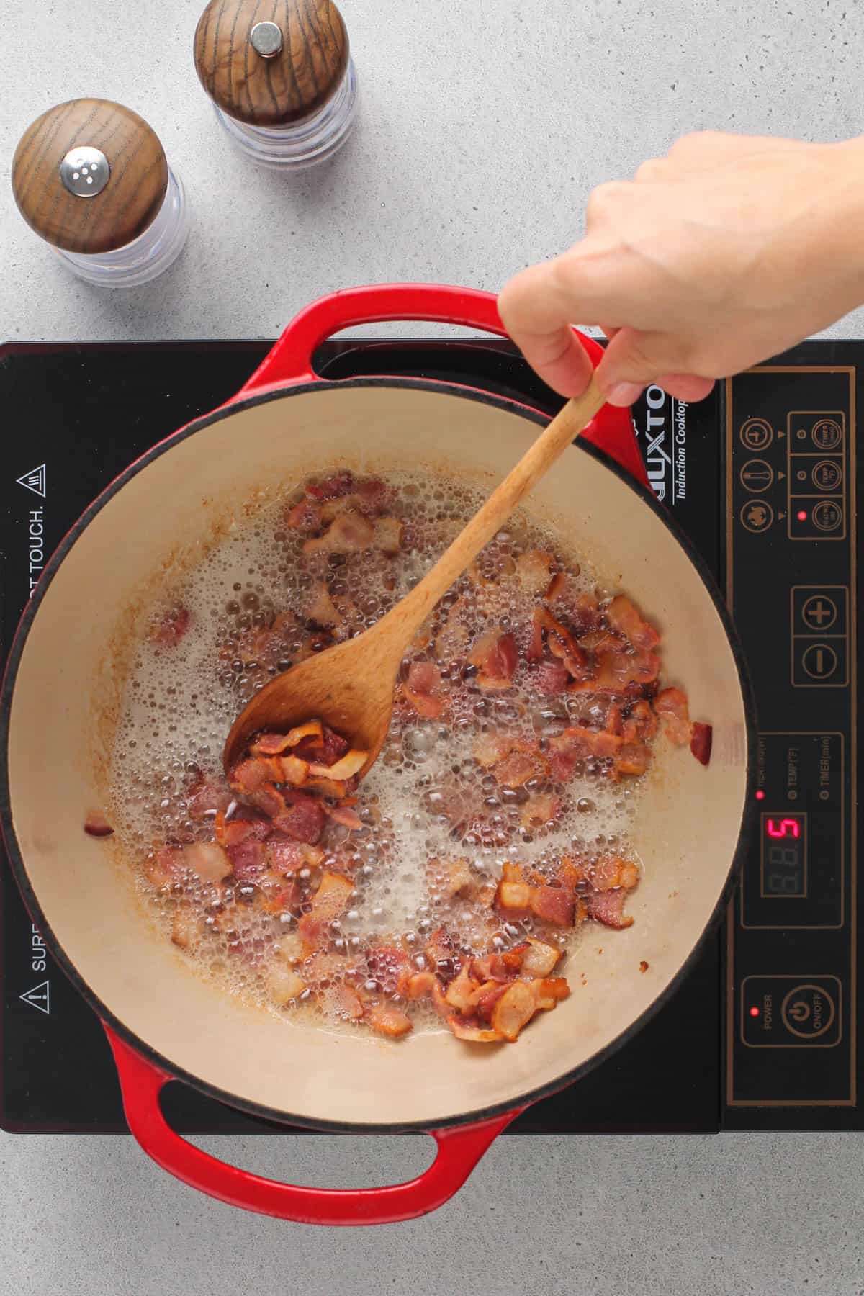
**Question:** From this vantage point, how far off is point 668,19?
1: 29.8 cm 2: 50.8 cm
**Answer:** 2: 50.8 cm

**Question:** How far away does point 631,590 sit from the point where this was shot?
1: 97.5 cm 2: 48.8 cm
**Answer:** 2: 48.8 cm

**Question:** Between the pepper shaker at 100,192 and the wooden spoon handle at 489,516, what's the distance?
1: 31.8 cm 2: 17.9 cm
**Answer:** 2: 17.9 cm

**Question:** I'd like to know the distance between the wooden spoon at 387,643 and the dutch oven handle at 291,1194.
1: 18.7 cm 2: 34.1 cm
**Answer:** 1: 18.7 cm

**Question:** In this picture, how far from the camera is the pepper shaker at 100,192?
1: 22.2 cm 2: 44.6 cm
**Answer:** 2: 44.6 cm

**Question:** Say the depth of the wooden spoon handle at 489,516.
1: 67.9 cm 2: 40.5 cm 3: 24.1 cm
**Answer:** 2: 40.5 cm

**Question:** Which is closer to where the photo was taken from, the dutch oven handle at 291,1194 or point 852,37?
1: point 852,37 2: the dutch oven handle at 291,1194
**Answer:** 2: the dutch oven handle at 291,1194

